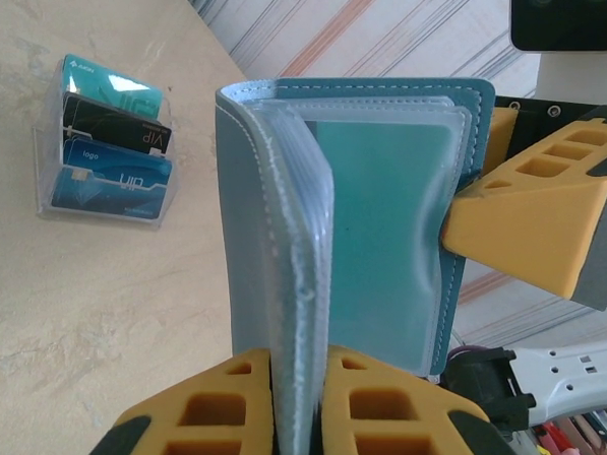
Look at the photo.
### which one is more distant the spot at pixel [358, 130] or the spot at pixel [503, 362]
spot at pixel [503, 362]

### camera-to-spot at pixel [366, 25] minus camera-to-spot at pixel [584, 85]? Answer in centimetres. Digits only.
51.3

### Give me the range from the camera to the spot at pixel [269, 431]. Answer in centimetres. Digits only.
6.3

### How far into the scene is the spot at pixel [354, 64], counting from the camera? Answer in centimetres. Digits only.
69.4

### I'd like to know the distance between the spot at pixel [354, 64] and the spot at pixel [269, 431]. Answer in centimetres. Digits only.
71.3

